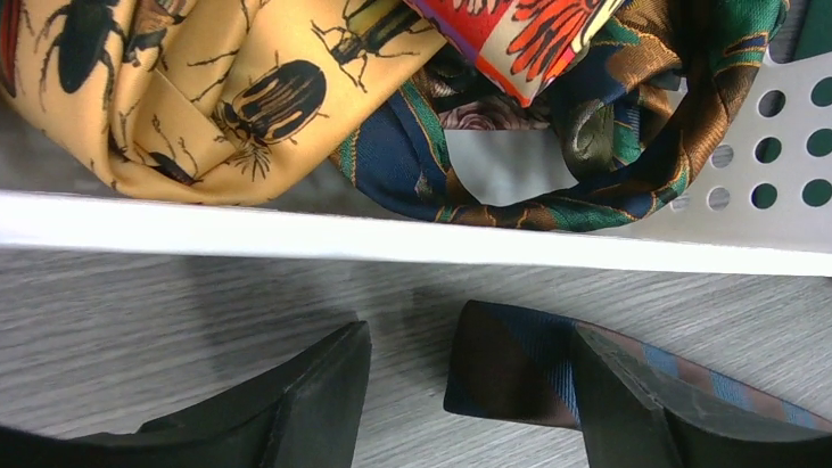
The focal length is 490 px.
To hold on to the white basket @ <787, 239> for as long as possible while panning, which way should the camera go, right or left?
=> right
Would the fabric @ <200, 96> be right of centre in a horizontally flipped copy of this image?
=> yes
